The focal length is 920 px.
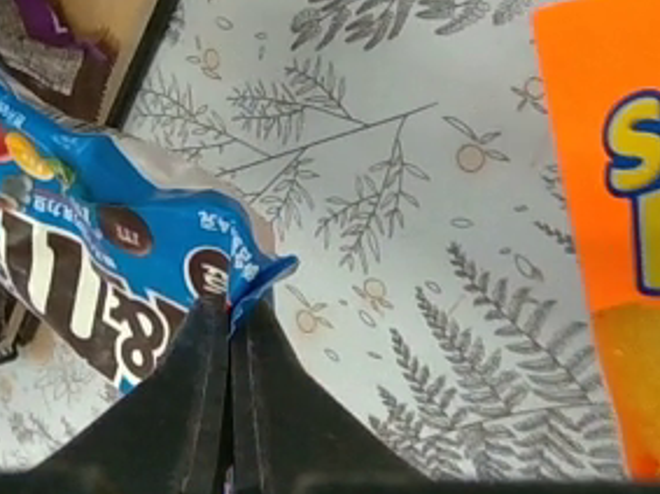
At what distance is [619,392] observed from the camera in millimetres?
201

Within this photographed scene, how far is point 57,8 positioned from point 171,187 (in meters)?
0.23

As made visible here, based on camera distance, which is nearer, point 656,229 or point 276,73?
point 656,229

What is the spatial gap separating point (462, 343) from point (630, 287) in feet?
0.28

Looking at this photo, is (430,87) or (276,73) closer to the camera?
(430,87)

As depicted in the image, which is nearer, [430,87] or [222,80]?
[430,87]

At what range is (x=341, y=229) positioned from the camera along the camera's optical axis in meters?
0.29

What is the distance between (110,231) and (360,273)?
0.479ft

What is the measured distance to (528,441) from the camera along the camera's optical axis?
0.876ft

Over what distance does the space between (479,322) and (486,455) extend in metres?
0.04

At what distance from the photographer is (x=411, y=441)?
29.5 cm

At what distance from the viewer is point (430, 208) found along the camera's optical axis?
27.1cm

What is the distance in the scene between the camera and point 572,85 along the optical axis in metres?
0.19

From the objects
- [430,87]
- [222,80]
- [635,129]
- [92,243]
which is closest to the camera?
[92,243]

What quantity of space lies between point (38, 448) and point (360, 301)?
0.791 ft

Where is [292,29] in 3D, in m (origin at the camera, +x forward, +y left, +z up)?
(0.290, 0.012, 0.070)

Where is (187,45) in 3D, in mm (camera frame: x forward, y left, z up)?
(323, 51, 73)

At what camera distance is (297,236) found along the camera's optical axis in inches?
12.14

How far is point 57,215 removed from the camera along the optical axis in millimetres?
165

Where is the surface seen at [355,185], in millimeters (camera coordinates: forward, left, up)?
(287, -7, 19)

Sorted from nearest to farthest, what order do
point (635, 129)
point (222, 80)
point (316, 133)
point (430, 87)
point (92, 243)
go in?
point (92, 243), point (635, 129), point (430, 87), point (316, 133), point (222, 80)

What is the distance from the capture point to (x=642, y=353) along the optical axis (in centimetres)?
19.5

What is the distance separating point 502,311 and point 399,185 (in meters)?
0.05
